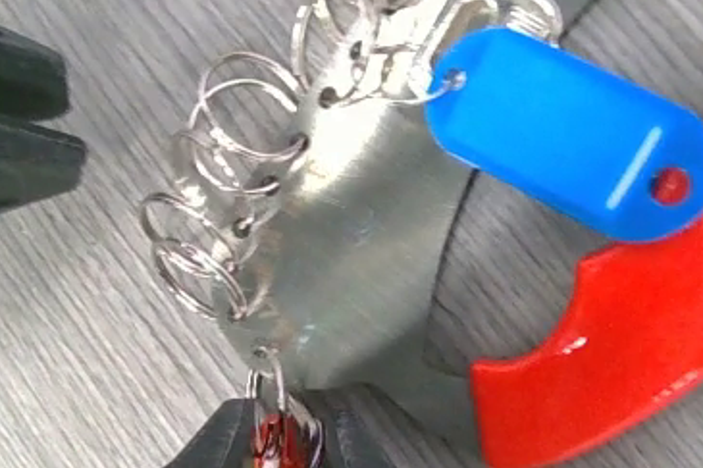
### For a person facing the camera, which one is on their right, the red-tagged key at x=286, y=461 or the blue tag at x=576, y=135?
The red-tagged key

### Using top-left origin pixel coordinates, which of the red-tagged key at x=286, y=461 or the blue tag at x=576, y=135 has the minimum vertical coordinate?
The blue tag

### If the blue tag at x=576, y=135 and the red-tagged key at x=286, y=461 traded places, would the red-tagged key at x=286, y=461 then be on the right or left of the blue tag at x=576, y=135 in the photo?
Right

